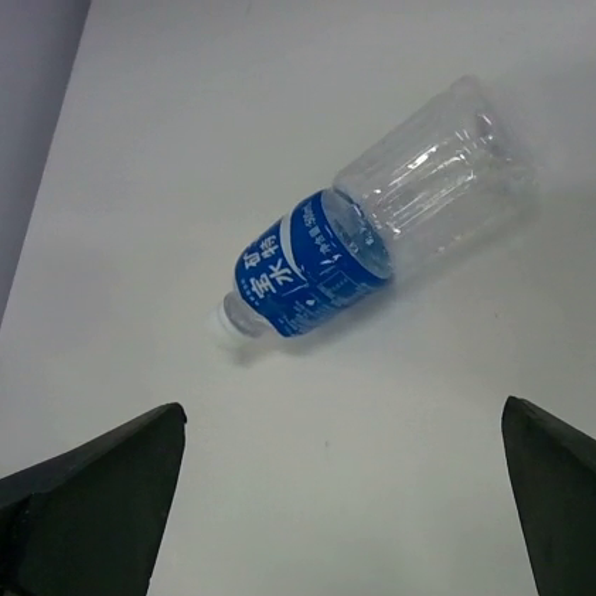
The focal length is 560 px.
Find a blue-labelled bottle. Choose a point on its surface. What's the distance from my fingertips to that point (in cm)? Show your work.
Where the fingertips would meet: at (342, 416), depth: about 14.9 cm
Blue-labelled bottle: at (449, 177), depth: about 31.7 cm
Ahead = object depth - fingertip depth = 31.7 - 14.9 = 16.8 cm
Right of the fingertips: about 5.5 cm
Down from the fingertips: about -11.3 cm
Total distance = sqrt(ahead^2 + right^2 + down^2) = sqrt(16.8^2 + 5.5^2 + (-11.3)^2) = 21.0 cm
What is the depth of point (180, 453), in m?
0.15
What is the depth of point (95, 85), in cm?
55.9
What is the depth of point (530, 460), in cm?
12.7
